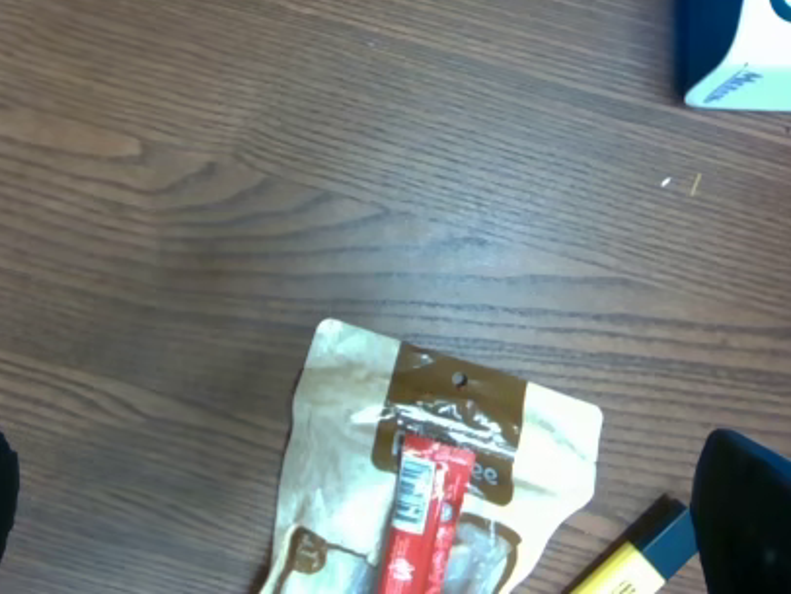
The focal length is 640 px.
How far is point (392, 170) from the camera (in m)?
0.332
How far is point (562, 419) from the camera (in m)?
0.324
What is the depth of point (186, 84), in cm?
33.1
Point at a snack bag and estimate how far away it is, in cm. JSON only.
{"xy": [384, 390], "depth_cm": 31.5}
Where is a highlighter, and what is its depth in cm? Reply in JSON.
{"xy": [647, 557], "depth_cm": 31.2}
